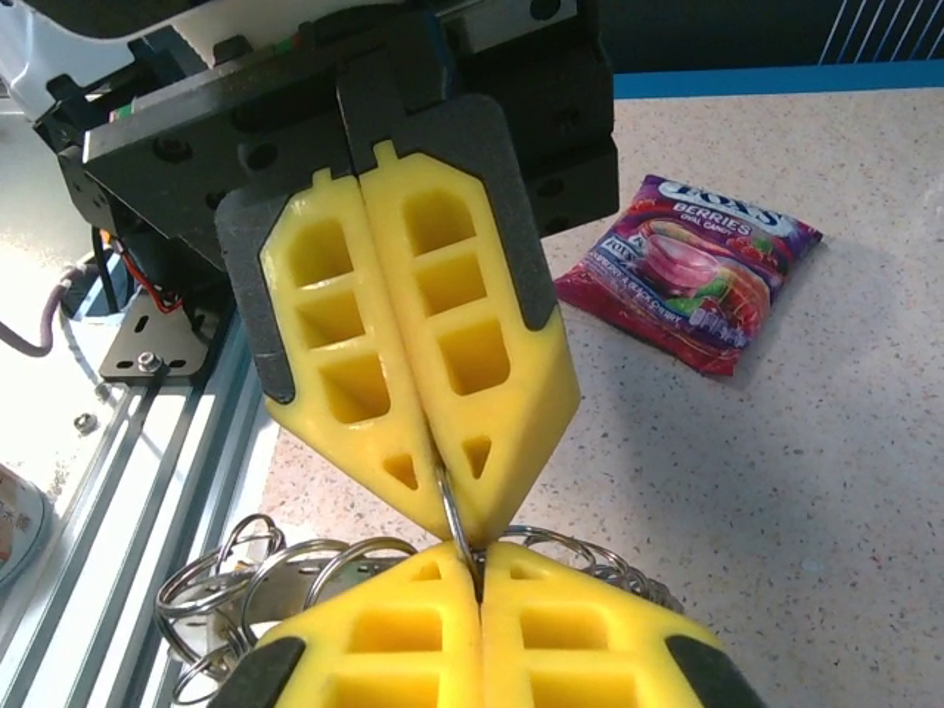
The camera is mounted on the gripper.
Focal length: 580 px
Input: you're the gripper. is the berry candy bag at (686, 273) less than 6 inches from your fingertips? (Y/N)
Output: N
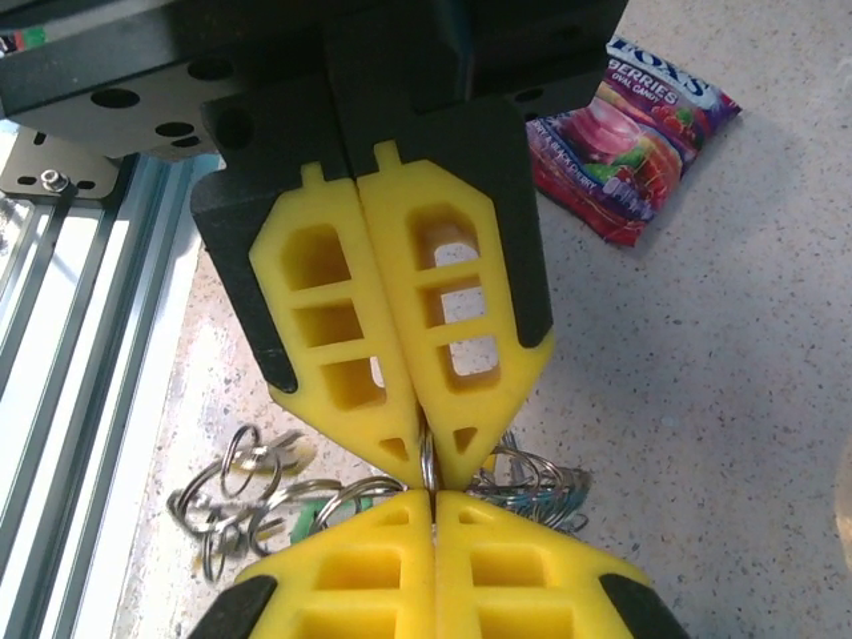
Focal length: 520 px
Input: you're the gripper. is the candy packet at (626, 133) less than 9 inches from your fingertips? (Y/N)
Output: N
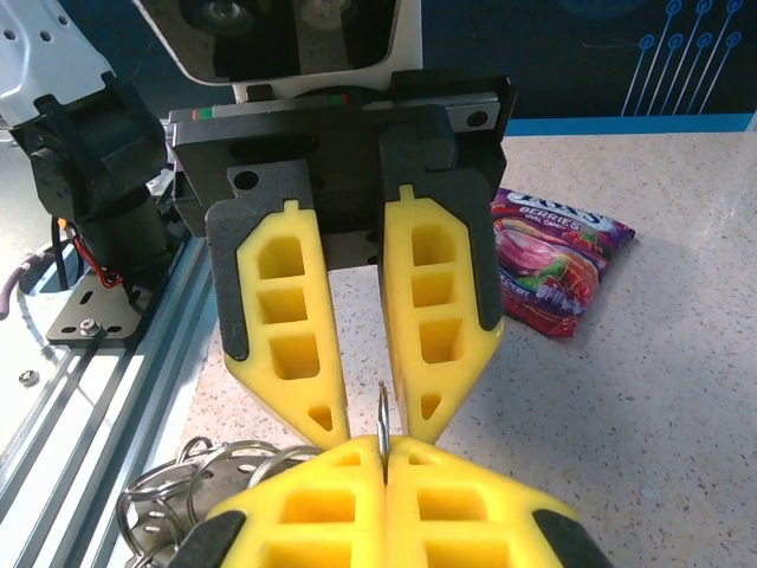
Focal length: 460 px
Input: you're the gripper. is the purple candy packet at (556, 253) less than 8.5 inches from your fingertips? (Y/N)
Output: N
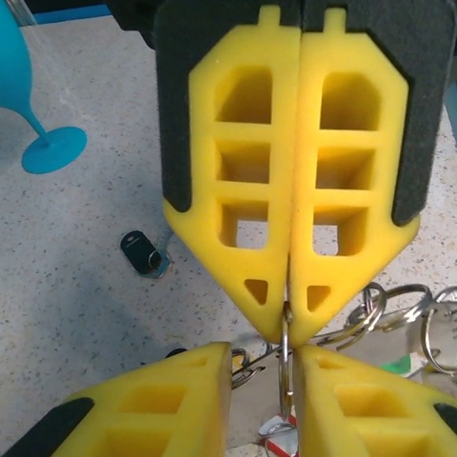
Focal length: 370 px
Input: you're the gripper. is the black-tagged key at (143, 253) less than 5 inches from your fingertips? (Y/N)
Output: N
